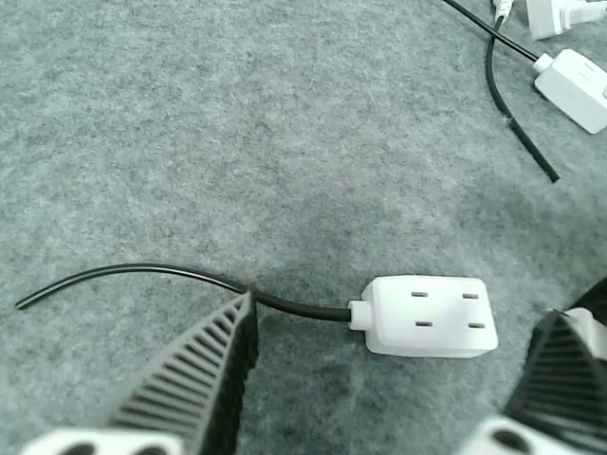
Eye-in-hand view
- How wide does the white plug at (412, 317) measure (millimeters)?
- The white plug at (412, 317) has a width of 32 millimeters.
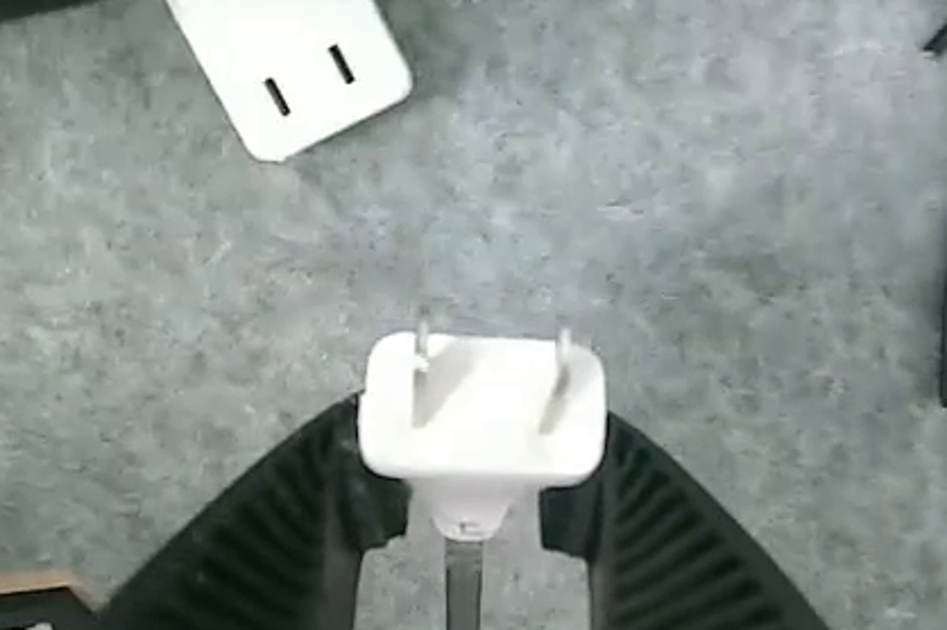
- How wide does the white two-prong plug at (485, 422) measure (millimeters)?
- The white two-prong plug at (485, 422) has a width of 26 millimeters.
